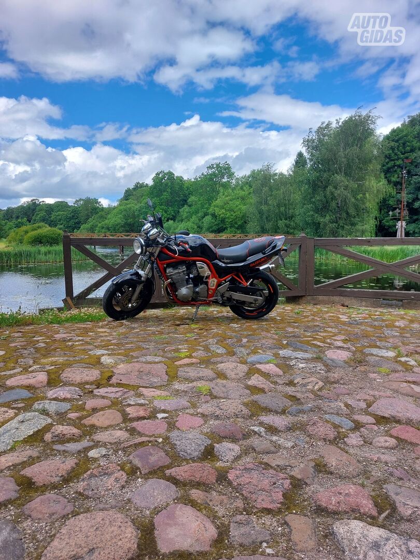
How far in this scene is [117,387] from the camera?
274 centimetres

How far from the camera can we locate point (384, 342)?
429 cm

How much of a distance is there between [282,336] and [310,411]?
84.0 inches

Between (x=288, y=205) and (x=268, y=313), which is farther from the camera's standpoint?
(x=288, y=205)

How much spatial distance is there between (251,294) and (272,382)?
9.14ft

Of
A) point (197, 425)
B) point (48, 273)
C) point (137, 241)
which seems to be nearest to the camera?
point (197, 425)

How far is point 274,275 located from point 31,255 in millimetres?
24487

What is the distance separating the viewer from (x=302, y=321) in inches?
222

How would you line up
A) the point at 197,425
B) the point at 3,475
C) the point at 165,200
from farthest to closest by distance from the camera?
the point at 165,200
the point at 197,425
the point at 3,475

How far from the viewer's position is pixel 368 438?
2.18 metres

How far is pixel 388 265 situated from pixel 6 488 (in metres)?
7.06

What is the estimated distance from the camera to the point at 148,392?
8.81ft

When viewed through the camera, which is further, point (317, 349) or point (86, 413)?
point (317, 349)

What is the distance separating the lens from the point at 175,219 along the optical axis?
75.4 m

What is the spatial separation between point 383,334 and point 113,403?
11.1 ft

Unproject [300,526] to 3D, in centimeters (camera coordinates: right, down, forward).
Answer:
(32, 86, 146)

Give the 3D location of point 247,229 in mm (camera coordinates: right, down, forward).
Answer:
(4593, -6113, 51250)

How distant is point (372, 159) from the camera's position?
1348 inches

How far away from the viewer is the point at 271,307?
5.83m

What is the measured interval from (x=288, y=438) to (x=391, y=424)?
0.65m

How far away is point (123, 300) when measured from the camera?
562 cm

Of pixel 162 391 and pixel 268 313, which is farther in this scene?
pixel 268 313

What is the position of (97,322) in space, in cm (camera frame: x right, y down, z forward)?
(-153, 58, 570)
